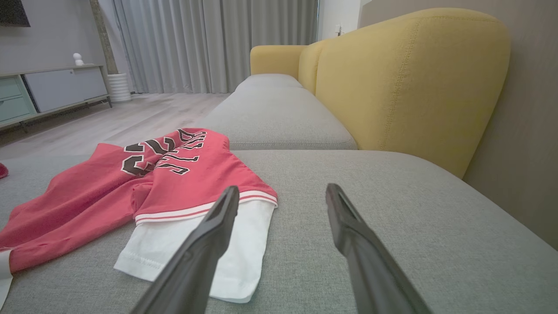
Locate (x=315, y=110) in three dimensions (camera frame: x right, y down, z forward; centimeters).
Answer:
(14.6, -26.0, 87.9)

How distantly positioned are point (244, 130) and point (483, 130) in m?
0.68

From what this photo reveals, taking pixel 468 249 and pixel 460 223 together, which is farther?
pixel 460 223

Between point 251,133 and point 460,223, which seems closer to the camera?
point 460,223

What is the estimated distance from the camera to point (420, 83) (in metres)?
0.52

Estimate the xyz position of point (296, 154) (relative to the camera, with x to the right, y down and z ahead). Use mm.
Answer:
(34, -41, 447)

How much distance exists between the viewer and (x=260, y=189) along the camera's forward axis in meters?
0.28

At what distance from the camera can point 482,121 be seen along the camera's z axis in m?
0.56

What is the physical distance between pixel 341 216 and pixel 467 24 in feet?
2.17

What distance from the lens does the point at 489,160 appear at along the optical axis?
573 millimetres

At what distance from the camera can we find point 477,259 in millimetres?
221

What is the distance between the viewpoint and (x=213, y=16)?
308.5 centimetres

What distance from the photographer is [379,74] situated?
1.957 feet

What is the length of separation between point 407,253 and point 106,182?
0.39m

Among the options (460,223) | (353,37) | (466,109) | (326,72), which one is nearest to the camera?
(460,223)

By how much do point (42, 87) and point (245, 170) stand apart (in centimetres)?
258.5

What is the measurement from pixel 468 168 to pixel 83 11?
3.93m

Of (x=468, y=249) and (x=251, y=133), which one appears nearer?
(x=468, y=249)

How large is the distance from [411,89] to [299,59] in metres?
2.35

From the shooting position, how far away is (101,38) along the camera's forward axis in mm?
2629

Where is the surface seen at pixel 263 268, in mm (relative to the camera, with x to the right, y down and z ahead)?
(-16, 91, 207)

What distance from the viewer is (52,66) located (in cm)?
210.7

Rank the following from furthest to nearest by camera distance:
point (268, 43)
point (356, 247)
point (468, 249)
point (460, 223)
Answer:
1. point (268, 43)
2. point (460, 223)
3. point (468, 249)
4. point (356, 247)
